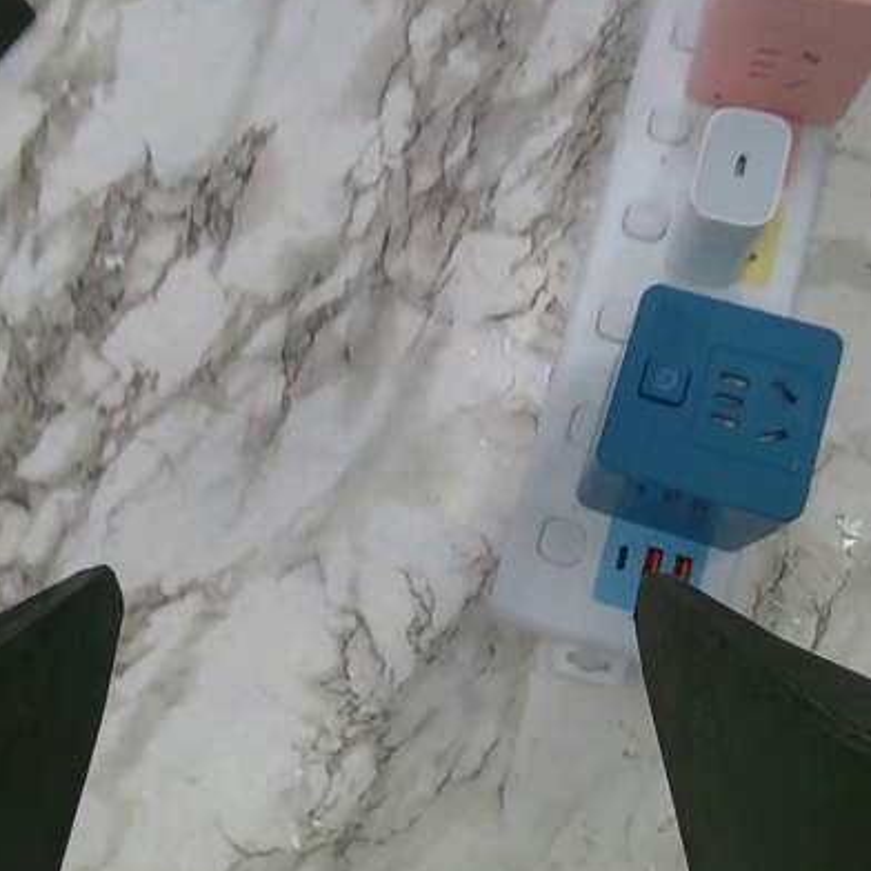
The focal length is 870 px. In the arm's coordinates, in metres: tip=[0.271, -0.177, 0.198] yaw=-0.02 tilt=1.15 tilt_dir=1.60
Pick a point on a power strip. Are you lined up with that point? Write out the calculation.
Power strip: pixel (554, 541)
Where the gripper would land if lowered straight down: (445, 666)
Error right in the picture ≈ 0.039 m
Error up in the picture ≈ 0.040 m
Picture right, in the arm's axes = (cos(yaw), sin(yaw)) = (cos(-0.02), sin(-0.02)) = (1.000, -0.020)
Picture up, in the arm's axes = (-sin(yaw), cos(yaw)) = (0.020, 1.000)
Move = error right × picture right + error up × picture up = 0.039 × (1.000, -0.020) + 0.040 × (0.020, 1.000) = (0.040, 0.039) m
New position = tip + move = (0.271, -0.177) + (0.040, 0.039) = (0.311, -0.138) m
Distance to move = √(0.040² + 0.039²) = 0.056 m
Lined up (within 0.02 m)? 0.056 ≥ 0.02, so no
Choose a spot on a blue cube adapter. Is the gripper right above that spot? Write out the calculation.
Blue cube adapter: pixel (718, 414)
Where the gripper would land if lowered straight down: (445, 666)
Error right in the picture ≈ 0.084 m
Error up in the picture ≈ 0.063 m
Picture right, in the arm's axes = (cos(yaw), sin(yaw)) = (cos(-0.02), sin(-0.02)) = (1.000, -0.020)
Picture up, in the arm's axes = (-sin(yaw), cos(yaw)) = (0.020, 1.000)
Move = error right × picture right + error up × picture up = 0.084 × (1.000, -0.020) + 0.063 × (0.020, 1.000) = (0.085, 0.061) m
New position = tip + move = (0.271, -0.177) + (0.085, 0.061) = (0.356, -0.116) m
Distance to move = √(0.085² + 0.061²) = 0.105 m
Lined up (within 0.02 m)? 0.105 ≥ 0.02, so no
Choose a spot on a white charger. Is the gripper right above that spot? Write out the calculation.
White charger: pixel (736, 185)
Where the gripper would land if lowered straight down: (445, 666)
Error right in the picture ≈ 0.100 m
Error up in the picture ≈ 0.145 m
Picture right, in the arm's axes = (cos(yaw), sin(yaw)) = (cos(-0.02), sin(-0.02)) = (1.000, -0.020)
Picture up, in the arm's axes = (-sin(yaw), cos(yaw)) = (0.020, 1.000)
Move = error right × picture right + error up × picture up = 0.100 × (1.000, -0.020) + 0.145 × (0.020, 1.000) = (0.103, 0.143) m
New position = tip + move = (0.271, -0.177) + (0.103, 0.143) = (0.374, -0.034) m
Distance to move = √(0.103² + 0.143²) = 0.176 m
Lined up (within 0.02 m)? 0.176 ≥ 0.02, so no
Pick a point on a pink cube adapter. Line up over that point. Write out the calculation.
Pink cube adapter: pixel (803, 14)
Where the gripper would land if lowered straight down: (445, 666)
Error right in the picture ≈ 0.123 m
Error up in the picture ≈ 0.201 m
Picture right, in the arm's axes = (cos(yaw), sin(yaw)) = (cos(-0.02), sin(-0.02)) = (1.000, -0.020)
Picture up, in the arm's axes = (-sin(yaw), cos(yaw)) = (0.020, 1.000)
Move = error right × picture right + error up × picture up = 0.123 × (1.000, -0.020) + 0.201 × (0.020, 1.000) = (0.127, 0.199) m
New position = tip + move = (0.271, -0.177) + (0.127, 0.199) = (0.398, 0.022) m
Distance to move = √(0.127² + 0.199²) = 0.236 m
Lined up already (within 0.02 m)? 0.236 ≥ 0.02, so no
